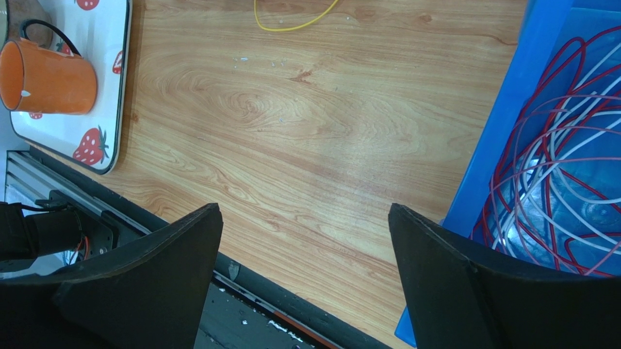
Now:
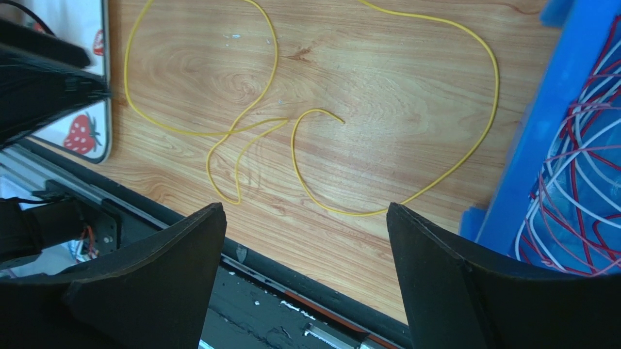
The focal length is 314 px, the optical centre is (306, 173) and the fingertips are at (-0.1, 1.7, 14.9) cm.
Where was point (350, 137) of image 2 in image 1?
[344, 155]
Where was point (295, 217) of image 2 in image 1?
[288, 233]
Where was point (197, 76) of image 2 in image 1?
[205, 95]
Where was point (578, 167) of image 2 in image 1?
[552, 185]
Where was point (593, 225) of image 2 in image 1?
[565, 242]
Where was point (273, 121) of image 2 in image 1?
[273, 138]
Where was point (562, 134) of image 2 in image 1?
[538, 152]
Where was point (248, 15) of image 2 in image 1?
[256, 41]
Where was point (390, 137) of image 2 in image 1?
[383, 156]
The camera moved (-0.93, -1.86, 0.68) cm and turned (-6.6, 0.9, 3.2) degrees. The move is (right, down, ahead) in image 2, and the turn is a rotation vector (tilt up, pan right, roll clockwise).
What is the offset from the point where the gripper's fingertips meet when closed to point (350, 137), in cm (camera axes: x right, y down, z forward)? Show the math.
In image 1: (344, 155)
Lens distortion: small
Without the rotation = (344, 155) rotated by (6.6, -0.9, -3.2) degrees = (337, 116)
Disparity in y = 116 - 137 = -21 px
Pixels from centre = 116 - 173 = -57 px
Depth = (focal length × move down - pixels from centre × move ahead) / disparity = (314 × (-1.86) - (-57) × 0.68) / (-21) = (-584.04 - (-38.76)) / (-21) = -545.28 / (-21) = 26.0 cm
Right of the camera = (x - centre x) × depth / focal length = (350 - 306) × 26.0 / 314 = 3.6 cm
Down from the camera = (y - centre y) × depth / focal length = (137 - 173) × 26.0 / 314 = -3.0 cm
Offset = (right, down, depth) - fingertips = (3.6, -3.0, 26.0) - (-0.1, 1.7, 14.9) = (3.7, -4.7, 11.1) cm
Between the fingers? no
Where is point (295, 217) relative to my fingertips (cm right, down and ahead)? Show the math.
In image 1: (288, 233)
Lens distortion: small
Without the rotation = (288, 233) rotated by (6.6, -0.9, -3.2) degrees = (286, 197)
Disparity in y = 197 - 217 = -20 px
Pixels from centre = 197 - 173 = 24 px
Depth = (focal length × move down - pixels from centre × move ahead) / disparity = (314 × (-1.86) - 24 × 0.68) / (-20) = (-584.04 - 16.32) / (-20) = -600.36 / (-20) = 30.0 cm
Right of the camera = (x - centre x) × depth / focal length = (295 - 306) × 30.0 / 314 = -1.1 cm
Down from the camera = (y - centre y) × depth / focal length = (217 - 173) × 30.0 / 314 = 4.2 cm
Offset = (right, down, depth) - fingertips = (-1.1, 4.2, 30.0) - (-0.1, 1.7, 14.9) = (-1.0, 2.5, 15.1) cm
Between the fingers? no
